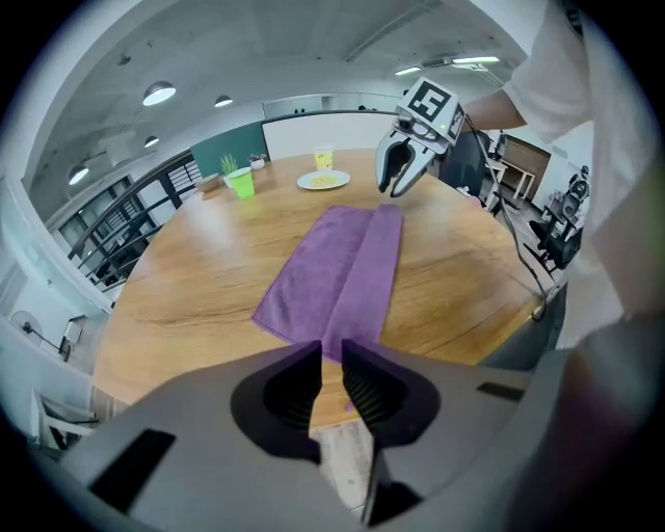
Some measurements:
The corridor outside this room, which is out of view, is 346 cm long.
Which is farther away in this picture, the spot at pixel <388, 216> or the spot at pixel <445, 295>?
The spot at pixel <388, 216>.
Need to know how much deeper the spot at pixel <269, 173> is than the spot at pixel <432, 184>. (in centimeters) Roughly is fine.
16 cm.
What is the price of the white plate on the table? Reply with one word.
Unknown
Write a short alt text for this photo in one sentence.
A gripper's view of a round wooden table with a purple cloth, a plate and cups on it, and a second gripper reaching in.
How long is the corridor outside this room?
The corridor outside this room is 346 cm long.
What's the camera's distance to the spot at pixel <476, 240>? (in centimeters) Roughly is fine.
24 cm.
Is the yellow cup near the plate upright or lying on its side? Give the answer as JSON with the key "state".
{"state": "upright"}
Let me know the depth of the towel seen at <338, 276>. (in centimeters) Roughly is fine.
20 cm.
